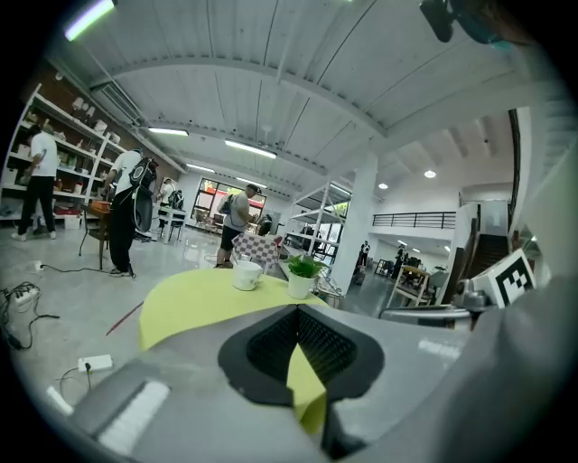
Would you say the point at (242, 113) is behind the point at (205, 317), depth-wise, from the camera's view?
yes
Less than 1.1 m between the lens and the point at (354, 195)?
no
How far is the point at (196, 155) from where the picture was taken? I need it in m. A rough figure will do.
approx. 3.8 m
Checking: how far is the point at (260, 142) from my camera right now? I need it in m. A rough figure will do.
approx. 2.7 m
